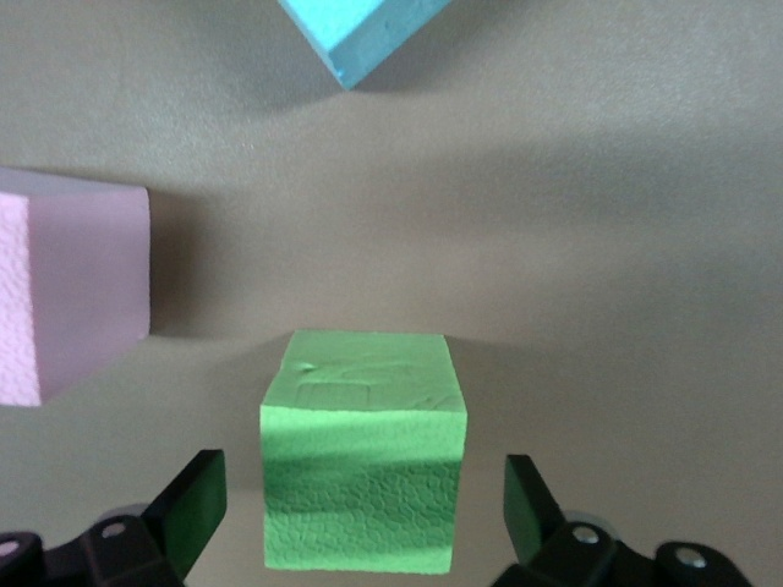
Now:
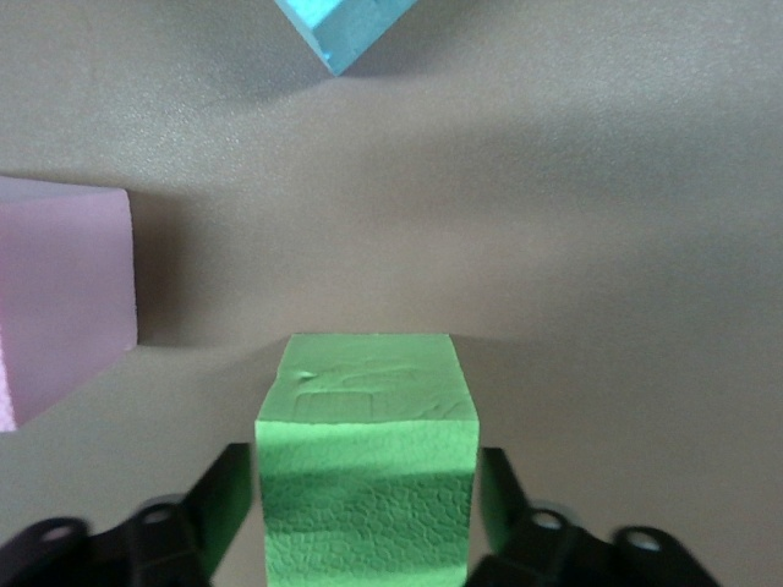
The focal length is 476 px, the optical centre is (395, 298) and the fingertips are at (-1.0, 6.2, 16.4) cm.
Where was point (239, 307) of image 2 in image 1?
[247, 302]
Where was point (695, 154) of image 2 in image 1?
[679, 174]
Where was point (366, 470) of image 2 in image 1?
[361, 456]
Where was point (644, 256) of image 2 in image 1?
[629, 268]
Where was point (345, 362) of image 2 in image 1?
[345, 357]
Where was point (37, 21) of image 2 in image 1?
[73, 30]
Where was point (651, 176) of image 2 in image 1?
[638, 194]
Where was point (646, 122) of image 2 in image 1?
[634, 143]
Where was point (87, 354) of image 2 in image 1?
[104, 340]
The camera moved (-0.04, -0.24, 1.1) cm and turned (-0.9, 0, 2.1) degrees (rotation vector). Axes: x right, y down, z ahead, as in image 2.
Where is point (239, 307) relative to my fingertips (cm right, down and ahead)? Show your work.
Match in image 1: (247, 302)
Lens distortion: small
Corrected for the turn = (247, 302) rotated by (0.9, 0, -2.1) degrees = (247, 300)
Parallax in x = 247 - 239 = 8 px, too small to triangulate
Estimated depth ≈ 17.9 cm
Right of the camera = (x - centre x) * depth / focal length = (239 - 395) * 17.9 / 476 = -5.9 cm
Down from the camera = (y - centre y) * depth / focal length = (307 - 298) * 17.9 / 476 = 0.3 cm
Offset = (right, down, depth) - fingertips = (-5.9, 0.3, 17.9) - (-1.0, 6.2, 16.4) = (-4.9, -5.9, 1.5) cm
Between the fingers? no
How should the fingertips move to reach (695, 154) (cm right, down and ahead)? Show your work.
Match in image 1: (679, 174)
Lens distortion: small
Corrected for the turn = (679, 174) rotated by (0.9, 0, -2.1) degrees = (675, 156)
Parallax in x = 675 - 695 = -20 px
Pixels from centre = 675 - 395 = 280 px
Depth = (focal length * move right - pixels from centre * move ahead) / parallax = (476 * (-0.04) - 280 * 1.1) / (-20) = (-19.04 - 308) / (-20) = -327.04 / (-20) = 16.4 cm
Right of the camera ≈ 10.5 cm
Down from the camera ≈ -5.0 cm
Offset = (right, down, depth) - fingertips = (10.5, -5.0, 16.4) - (-1.0, 6.2, 16.4) = (11.5, -11.2, 0.0) cm
Between the fingers? no
